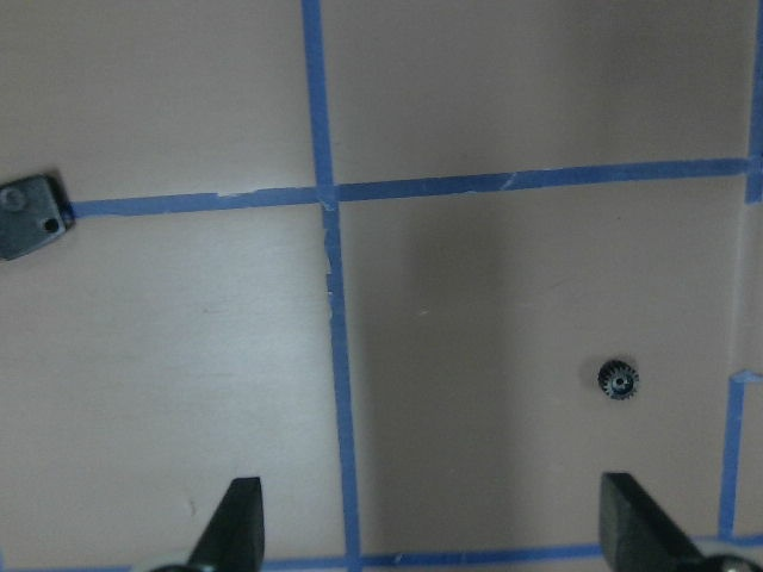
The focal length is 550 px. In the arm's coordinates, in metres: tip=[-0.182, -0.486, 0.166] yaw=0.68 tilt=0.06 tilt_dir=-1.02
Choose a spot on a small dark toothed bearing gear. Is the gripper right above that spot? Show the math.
Small dark toothed bearing gear: pixel (618, 378)
Spot straight below the gripper: (409, 333)
Gap right in the image ≈ 0.125 m
Gap up in the image ≈ -0.029 m
Image right, in the arm's axes = (cos(yaw), sin(yaw)) = (cos(0.68), sin(0.68)) = (0.778, 0.629)
Image up, in the arm's axes = (-sin(yaw), cos(yaw)) = (-0.629, 0.778)
Move = gap right · image right + gap up · image up = 0.125 · (0.778, 0.629) + (-0.029) · (-0.629, 0.778) = (0.115, 0.056) m
New position = tip + move = (-0.182, -0.486) + (0.115, 0.056) = (-0.067, -0.430) m
Length of the move = √(0.115² + 0.056²) = 0.128 m
Lined up (within 0.02 m)? 0.128 ≥ 0.02, so no
